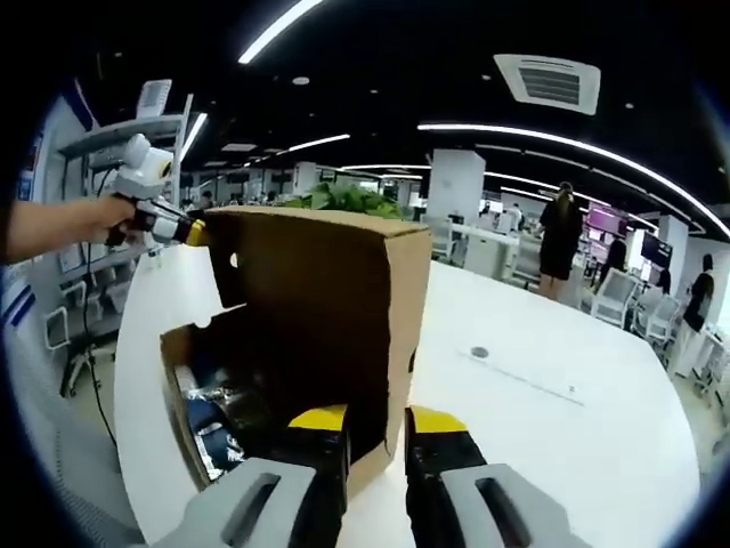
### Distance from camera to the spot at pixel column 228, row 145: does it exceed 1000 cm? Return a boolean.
false

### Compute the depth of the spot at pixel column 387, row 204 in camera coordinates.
64.3 cm

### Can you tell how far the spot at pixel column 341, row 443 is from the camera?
7.1 cm

